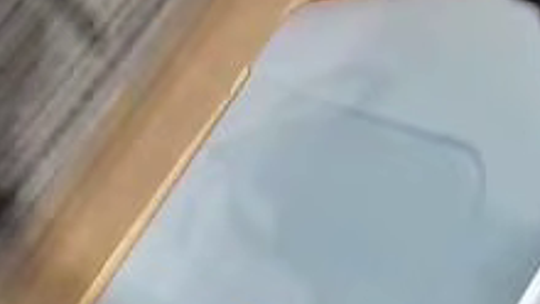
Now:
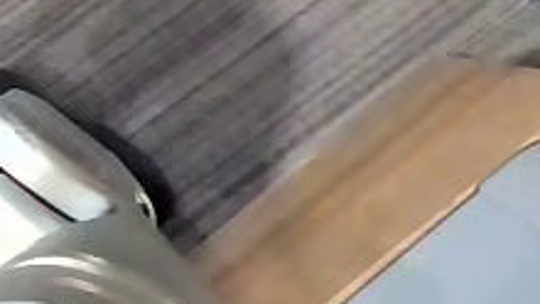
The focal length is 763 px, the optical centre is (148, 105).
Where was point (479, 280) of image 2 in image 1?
[258, 162]
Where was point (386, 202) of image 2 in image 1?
[179, 112]
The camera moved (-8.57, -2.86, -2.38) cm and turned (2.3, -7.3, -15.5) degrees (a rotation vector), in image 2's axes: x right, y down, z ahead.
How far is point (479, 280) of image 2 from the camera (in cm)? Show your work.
Match in image 1: (258, 162)
Lens distortion: small
With the camera's turn undone = (258, 162) rotated by (-2.3, 7.3, 15.5) degrees = (335, 236)
Parallax in x = 335 - 479 = -144 px
Pixels from centre = 335 - 148 = 187 px
Depth = (focal length * move right - pixels from centre * move ahead) / parallax = (763 * (-8.57) - 187 * (-2.38)) / (-144) = (-6538.91 - (-445.06)) / (-144) = -6093.85 / (-144) = 42.3 cm
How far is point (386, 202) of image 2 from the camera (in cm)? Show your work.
Match in image 1: (179, 112)
Lens distortion: small
With the camera's turn undone = (179, 112) rotated by (-2.3, 7.3, 15.5) degrees = (269, 164)
Parallax in x = 269 - 386 = -117 px
Pixels from centre = 269 - 148 = 121 px
Depth = (focal length * move right - pixels from centre * move ahead) / parallax = (763 * (-8.57) - 121 * (-2.38)) / (-117) = (-6538.91 - (-287.98)) / (-117) = -6250.93 / (-117) = 53.4 cm
